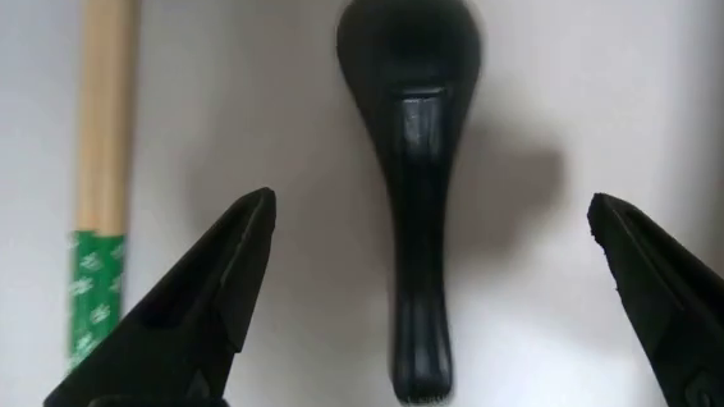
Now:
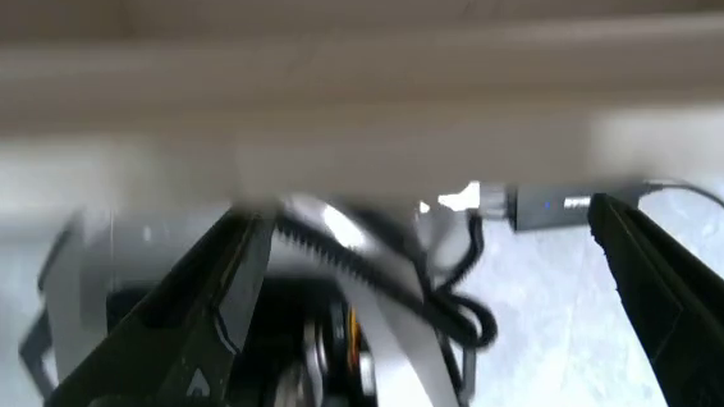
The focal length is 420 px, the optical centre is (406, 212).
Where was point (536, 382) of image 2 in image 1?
out of view
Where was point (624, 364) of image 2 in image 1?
out of view
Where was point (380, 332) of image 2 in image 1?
out of view
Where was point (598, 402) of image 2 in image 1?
out of view
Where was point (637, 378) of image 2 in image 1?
out of view
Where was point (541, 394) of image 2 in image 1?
out of view
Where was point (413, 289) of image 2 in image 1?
out of view
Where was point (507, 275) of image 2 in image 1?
out of view
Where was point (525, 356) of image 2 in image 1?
out of view
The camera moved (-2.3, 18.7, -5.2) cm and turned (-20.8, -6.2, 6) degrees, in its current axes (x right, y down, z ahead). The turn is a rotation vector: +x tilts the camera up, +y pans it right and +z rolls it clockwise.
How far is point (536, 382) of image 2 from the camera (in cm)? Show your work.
Match in image 1: out of view, so can't triangulate
Depth ≈ 80.3 cm
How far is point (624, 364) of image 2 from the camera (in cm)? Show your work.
Match in image 1: out of view, so can't triangulate
Depth ≈ 78.6 cm
